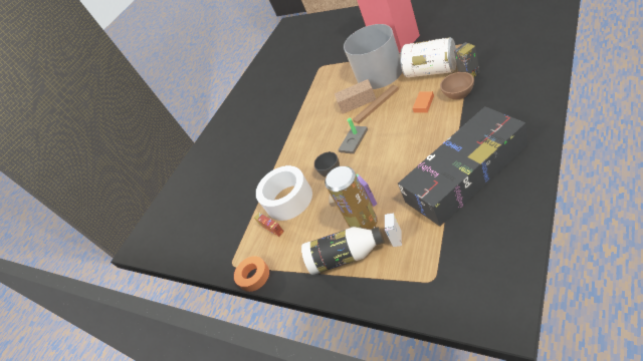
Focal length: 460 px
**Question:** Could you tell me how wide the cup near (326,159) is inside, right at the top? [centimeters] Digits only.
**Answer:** 4.9

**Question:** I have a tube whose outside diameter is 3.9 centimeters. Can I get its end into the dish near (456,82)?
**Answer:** yes

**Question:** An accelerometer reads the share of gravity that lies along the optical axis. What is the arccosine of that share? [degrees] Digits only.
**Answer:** 48

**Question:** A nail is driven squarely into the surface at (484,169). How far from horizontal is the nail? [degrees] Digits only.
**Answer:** 0

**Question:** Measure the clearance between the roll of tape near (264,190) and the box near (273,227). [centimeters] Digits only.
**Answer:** 1.1

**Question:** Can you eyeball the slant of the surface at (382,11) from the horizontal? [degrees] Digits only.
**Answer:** 90

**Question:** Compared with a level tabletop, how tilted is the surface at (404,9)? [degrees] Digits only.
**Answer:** 90

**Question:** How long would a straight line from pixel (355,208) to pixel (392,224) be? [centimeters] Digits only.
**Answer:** 6.7

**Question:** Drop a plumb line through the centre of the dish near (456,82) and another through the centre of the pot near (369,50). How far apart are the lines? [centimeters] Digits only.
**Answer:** 22.6

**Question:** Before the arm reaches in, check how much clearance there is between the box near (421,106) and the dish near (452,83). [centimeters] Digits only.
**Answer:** 2.1

